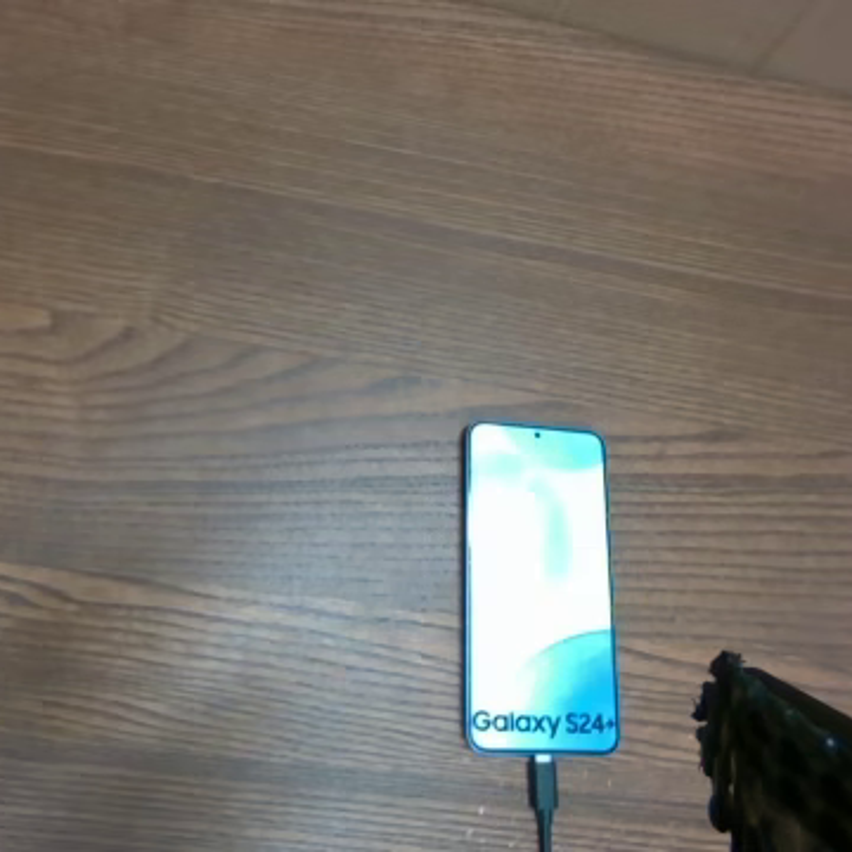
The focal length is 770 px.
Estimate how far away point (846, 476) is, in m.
0.432
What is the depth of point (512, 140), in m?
0.455
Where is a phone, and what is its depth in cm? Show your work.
Position in the image: (543, 649)
Edges: (541, 427), (541, 751)
Apparent span = 751 - 427 = 324 px
Actual span ≈ 15.5 cm
Distance = focal length · actual span / apparent span = 770 · 15.5 / 324 = 36.8 cm
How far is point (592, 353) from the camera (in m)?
0.424
